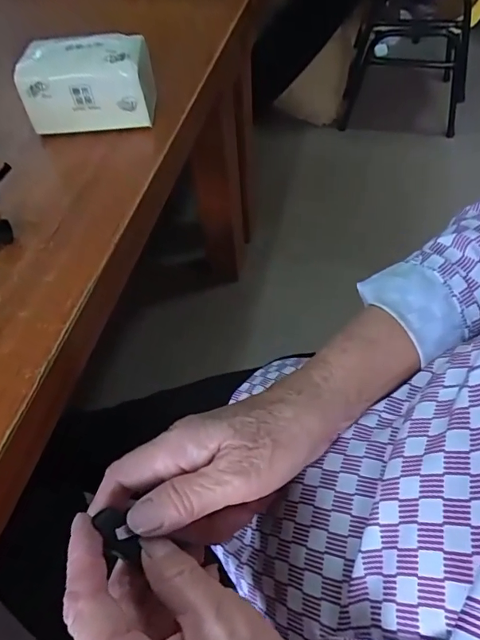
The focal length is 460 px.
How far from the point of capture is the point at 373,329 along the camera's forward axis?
0.890 feet

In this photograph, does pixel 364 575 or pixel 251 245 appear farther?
pixel 251 245

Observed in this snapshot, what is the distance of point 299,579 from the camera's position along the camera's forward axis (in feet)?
0.788

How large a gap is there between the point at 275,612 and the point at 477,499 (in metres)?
0.129

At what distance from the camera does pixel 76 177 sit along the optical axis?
49.2 cm

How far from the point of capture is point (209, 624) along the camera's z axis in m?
0.187

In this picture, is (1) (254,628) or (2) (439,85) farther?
(2) (439,85)

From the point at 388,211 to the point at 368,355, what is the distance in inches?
67.07

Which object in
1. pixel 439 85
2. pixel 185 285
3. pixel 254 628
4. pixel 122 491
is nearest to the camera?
pixel 254 628

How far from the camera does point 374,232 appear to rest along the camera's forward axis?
6.196 ft

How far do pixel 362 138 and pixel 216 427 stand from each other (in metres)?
1.556

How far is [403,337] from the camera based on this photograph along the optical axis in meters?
0.272

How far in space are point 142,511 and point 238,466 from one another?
51 millimetres

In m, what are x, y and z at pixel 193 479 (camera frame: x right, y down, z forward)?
(-0.023, 0.078, 0.226)

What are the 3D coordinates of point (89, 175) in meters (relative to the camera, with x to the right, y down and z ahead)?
(-0.160, -0.154, 0.493)

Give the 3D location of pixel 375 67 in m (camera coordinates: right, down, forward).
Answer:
(0.412, -0.768, 1.404)

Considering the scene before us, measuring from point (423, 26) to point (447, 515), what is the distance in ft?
4.670

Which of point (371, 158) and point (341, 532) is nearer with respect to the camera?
point (341, 532)

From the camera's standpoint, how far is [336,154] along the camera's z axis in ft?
5.367

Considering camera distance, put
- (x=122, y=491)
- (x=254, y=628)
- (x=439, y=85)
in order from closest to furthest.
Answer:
(x=254, y=628) < (x=122, y=491) < (x=439, y=85)

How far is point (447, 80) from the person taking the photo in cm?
153.9

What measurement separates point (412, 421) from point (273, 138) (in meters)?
1.496

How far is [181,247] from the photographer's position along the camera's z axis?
44.72 inches
